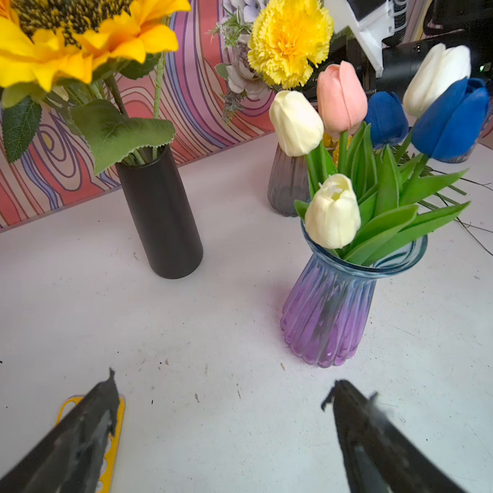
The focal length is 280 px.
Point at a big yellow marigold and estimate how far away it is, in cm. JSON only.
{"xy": [294, 26], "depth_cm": 21.4}
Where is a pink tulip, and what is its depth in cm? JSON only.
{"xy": [341, 93], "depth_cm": 19.7}
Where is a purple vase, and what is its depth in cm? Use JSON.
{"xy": [327, 305], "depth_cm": 28.5}
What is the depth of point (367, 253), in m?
0.209
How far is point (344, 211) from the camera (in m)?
0.160
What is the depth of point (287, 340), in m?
0.371
